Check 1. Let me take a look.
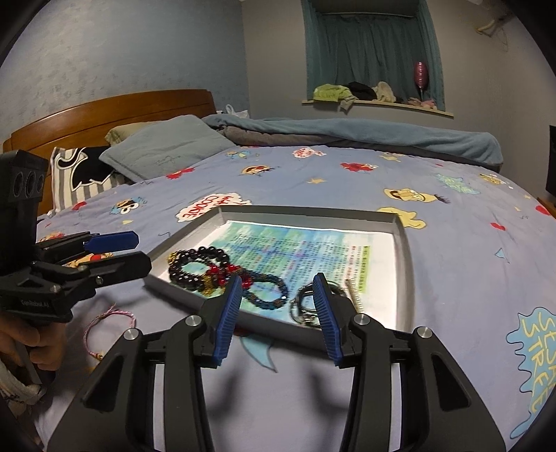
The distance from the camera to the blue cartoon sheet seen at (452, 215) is 30 cm.
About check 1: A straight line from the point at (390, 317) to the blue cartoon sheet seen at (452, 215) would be 29 cm long.
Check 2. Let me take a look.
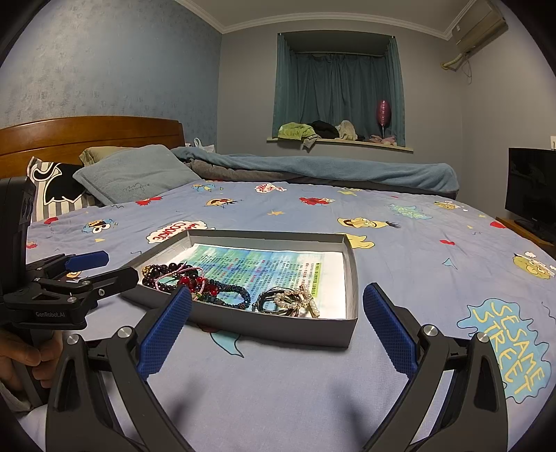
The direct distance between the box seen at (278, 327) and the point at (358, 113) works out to 296 cm.
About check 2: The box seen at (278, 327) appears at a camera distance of 17 cm.
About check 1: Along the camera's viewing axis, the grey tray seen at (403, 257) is 19 cm out.
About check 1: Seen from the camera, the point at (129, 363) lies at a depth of 5 cm.
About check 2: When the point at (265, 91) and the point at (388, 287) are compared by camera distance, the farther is the point at (265, 91).
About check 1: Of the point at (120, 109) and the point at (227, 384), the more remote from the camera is the point at (120, 109).
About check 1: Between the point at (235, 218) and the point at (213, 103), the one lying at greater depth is the point at (213, 103).
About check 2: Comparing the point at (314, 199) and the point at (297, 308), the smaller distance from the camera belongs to the point at (297, 308).
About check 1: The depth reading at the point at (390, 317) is 16 cm.
